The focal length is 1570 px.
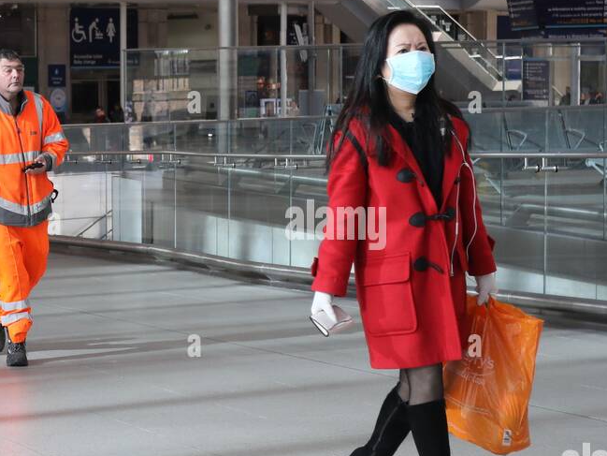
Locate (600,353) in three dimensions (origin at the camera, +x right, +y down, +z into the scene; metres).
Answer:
(1.76, 0.74, 9.26)

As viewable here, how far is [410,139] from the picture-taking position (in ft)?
17.3

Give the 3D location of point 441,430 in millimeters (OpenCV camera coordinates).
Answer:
(459, 670, 5199)

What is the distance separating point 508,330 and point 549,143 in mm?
13955

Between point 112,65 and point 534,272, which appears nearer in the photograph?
point 534,272

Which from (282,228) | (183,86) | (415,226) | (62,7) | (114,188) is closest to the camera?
(415,226)

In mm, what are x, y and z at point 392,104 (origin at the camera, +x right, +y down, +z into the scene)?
(298, -414, 5285)

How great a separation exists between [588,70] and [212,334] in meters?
11.4

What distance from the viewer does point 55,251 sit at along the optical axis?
16.7m

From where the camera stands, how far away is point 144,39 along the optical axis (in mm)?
51731

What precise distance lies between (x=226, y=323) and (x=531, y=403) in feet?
11.9

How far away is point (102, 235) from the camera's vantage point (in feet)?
56.5

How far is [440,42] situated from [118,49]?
26.0 meters

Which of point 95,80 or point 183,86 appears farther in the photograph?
point 95,80

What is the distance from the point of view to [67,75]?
50.3 m

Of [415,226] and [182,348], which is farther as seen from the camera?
[182,348]

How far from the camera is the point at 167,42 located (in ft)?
171

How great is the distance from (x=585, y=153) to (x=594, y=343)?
176 cm

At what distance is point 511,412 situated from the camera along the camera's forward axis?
17.5 feet

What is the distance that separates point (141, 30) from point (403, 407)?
154 feet

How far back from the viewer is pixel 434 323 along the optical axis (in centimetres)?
517

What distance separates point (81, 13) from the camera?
49.7 metres

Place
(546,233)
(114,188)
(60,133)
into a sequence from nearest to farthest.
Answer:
(60,133), (546,233), (114,188)
